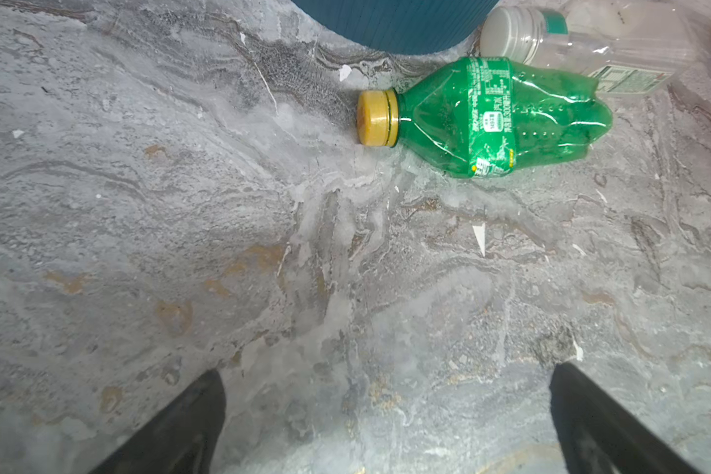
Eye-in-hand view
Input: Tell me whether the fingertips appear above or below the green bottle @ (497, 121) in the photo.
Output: below
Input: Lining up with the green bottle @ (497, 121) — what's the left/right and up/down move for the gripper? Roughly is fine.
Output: right by 7 centimeters / up by 4 centimeters
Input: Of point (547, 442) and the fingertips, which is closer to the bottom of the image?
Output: point (547, 442)
